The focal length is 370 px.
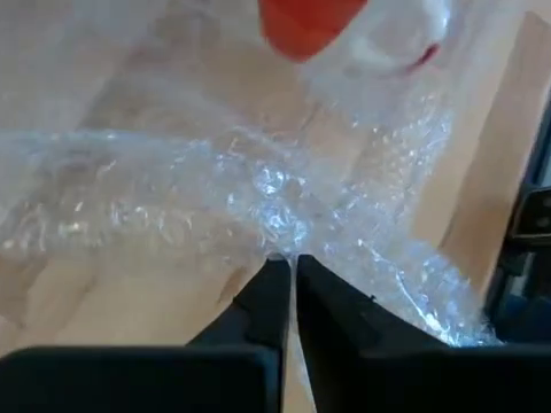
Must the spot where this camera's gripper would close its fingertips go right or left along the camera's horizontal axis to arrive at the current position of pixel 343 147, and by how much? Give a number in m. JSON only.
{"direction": "right", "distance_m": 0.045}

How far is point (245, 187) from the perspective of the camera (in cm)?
25.3

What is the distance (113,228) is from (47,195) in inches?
1.72

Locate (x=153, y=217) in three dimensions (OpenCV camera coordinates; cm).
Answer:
(-7.8, 0.7, 23.4)

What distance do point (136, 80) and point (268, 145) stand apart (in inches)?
3.93

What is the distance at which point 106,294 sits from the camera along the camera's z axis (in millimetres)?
218

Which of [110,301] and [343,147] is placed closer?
[110,301]

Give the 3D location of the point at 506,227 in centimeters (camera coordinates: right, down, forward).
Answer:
(18.8, 1.7, 30.8)

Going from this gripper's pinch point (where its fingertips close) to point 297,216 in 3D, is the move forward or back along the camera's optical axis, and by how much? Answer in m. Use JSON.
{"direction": "forward", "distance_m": 0.150}

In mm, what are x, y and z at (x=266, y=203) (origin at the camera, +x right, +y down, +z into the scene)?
(-6, -2, 255)

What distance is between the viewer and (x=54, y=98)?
232 mm

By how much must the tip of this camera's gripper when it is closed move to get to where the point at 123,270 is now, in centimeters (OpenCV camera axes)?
(-9.9, 1.9, 11.4)

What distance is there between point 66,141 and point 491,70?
35.0 cm

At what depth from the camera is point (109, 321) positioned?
0.22 m

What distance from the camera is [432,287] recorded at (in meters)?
0.28

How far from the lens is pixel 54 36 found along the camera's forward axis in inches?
9.42

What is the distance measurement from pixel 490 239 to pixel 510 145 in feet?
0.29

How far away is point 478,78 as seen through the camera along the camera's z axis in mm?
329

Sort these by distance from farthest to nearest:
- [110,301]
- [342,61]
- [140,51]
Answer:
[342,61] > [140,51] > [110,301]

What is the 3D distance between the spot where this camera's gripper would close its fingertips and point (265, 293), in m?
0.03

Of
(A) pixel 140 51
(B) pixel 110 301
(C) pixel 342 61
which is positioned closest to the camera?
(B) pixel 110 301

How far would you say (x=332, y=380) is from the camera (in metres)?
0.07

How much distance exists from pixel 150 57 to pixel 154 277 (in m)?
0.15

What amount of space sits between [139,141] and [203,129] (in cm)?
4.4

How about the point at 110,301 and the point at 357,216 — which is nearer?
the point at 110,301

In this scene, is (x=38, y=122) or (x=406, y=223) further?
(x=406, y=223)

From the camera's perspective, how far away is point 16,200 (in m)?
0.21
